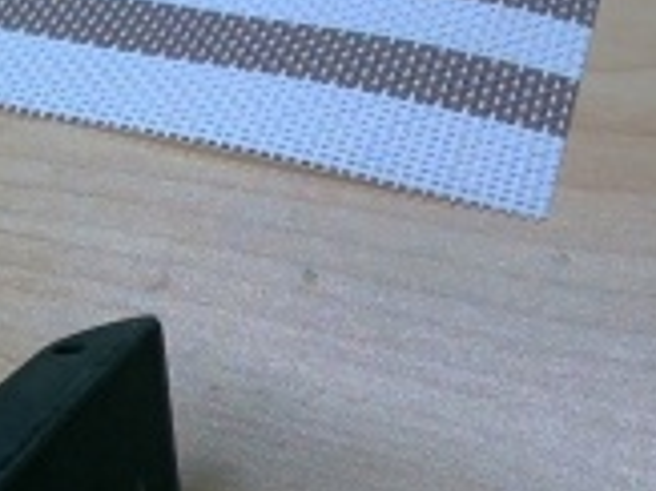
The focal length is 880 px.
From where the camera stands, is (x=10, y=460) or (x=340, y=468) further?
(x=340, y=468)

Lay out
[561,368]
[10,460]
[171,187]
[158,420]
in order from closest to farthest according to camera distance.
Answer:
1. [10,460]
2. [158,420]
3. [561,368]
4. [171,187]

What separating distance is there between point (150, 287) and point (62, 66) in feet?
0.142

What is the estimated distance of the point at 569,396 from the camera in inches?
4.06

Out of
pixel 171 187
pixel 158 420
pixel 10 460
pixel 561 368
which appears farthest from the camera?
pixel 171 187

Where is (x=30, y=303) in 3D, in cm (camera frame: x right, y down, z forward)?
(-3.8, 0.8, 12.0)

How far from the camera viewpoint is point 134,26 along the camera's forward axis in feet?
0.474

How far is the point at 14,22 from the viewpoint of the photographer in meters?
0.148

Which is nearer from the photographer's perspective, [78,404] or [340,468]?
[78,404]

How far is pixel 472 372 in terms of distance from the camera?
0.106 m

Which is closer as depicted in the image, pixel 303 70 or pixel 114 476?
pixel 114 476

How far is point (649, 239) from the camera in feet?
0.372

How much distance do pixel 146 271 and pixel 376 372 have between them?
3.4 cm

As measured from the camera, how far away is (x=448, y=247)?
4.58 inches

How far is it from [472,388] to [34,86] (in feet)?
0.266

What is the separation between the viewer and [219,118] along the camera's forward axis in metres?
0.132

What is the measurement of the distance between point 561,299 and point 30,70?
0.087 metres

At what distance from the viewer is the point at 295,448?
10.4 centimetres

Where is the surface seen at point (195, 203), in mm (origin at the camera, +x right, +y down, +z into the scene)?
(-18, -6, 125)

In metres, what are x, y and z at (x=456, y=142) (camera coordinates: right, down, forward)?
(0.019, -0.015, 0.125)

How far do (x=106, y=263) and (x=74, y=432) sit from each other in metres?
0.053

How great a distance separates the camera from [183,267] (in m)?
0.120

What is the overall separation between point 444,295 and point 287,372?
0.88 inches
